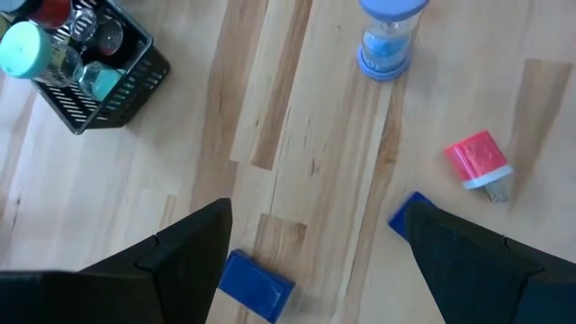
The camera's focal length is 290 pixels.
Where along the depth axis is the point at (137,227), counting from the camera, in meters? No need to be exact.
0.30 m.
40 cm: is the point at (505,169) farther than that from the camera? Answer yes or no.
No.
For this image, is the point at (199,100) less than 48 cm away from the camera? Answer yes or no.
Yes.
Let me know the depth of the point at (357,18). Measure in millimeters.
264 mm.
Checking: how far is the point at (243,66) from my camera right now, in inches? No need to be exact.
11 in.
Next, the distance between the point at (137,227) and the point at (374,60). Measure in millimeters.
277 mm.
